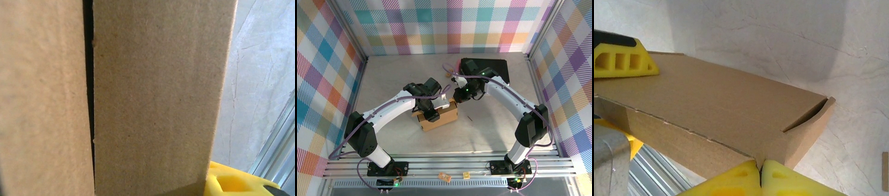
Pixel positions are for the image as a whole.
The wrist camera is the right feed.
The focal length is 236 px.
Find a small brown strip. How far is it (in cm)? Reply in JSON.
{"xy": [885, 171], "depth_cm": 23.2}
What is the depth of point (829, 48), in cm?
24.3
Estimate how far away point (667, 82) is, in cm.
16.7
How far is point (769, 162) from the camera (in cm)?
8.8
